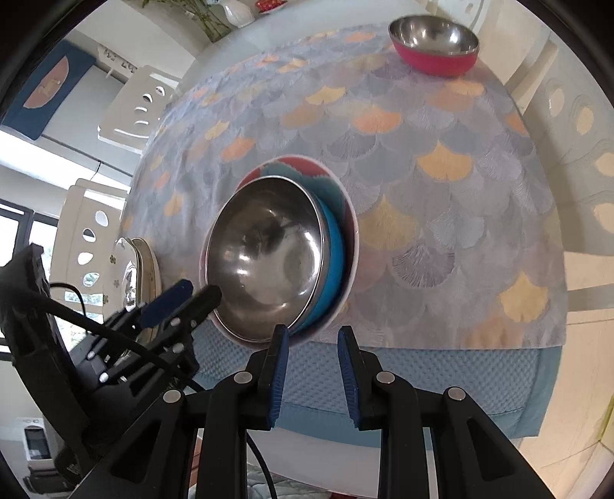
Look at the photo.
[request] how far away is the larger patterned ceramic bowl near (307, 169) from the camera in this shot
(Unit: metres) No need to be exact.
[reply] That's 0.15 m.
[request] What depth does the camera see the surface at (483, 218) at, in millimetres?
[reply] Maybe 166 mm.
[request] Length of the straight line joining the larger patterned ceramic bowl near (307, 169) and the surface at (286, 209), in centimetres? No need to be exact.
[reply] roughly 3 cm
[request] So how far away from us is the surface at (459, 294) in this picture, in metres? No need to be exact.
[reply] Roughly 0.17 m from the viewpoint.
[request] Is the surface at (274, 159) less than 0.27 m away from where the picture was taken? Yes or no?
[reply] Yes.
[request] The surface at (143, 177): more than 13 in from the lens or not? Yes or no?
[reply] Yes.
